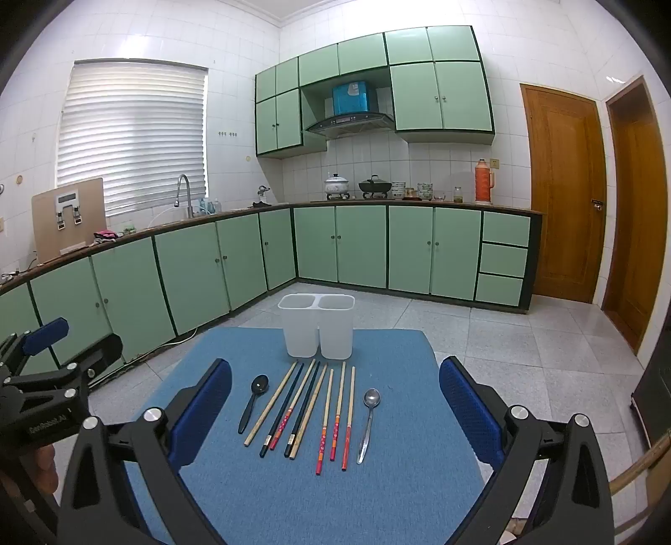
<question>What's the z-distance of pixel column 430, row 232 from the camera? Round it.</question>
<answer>179 centimetres.</answer>
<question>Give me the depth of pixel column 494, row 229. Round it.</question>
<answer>154 centimetres.</answer>
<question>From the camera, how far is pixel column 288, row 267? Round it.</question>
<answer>244 centimetres.</answer>
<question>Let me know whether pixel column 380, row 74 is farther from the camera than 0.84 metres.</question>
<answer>Yes.</answer>
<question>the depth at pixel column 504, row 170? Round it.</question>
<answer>175 centimetres.</answer>
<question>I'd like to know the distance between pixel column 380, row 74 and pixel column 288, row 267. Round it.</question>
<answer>203 centimetres.</answer>
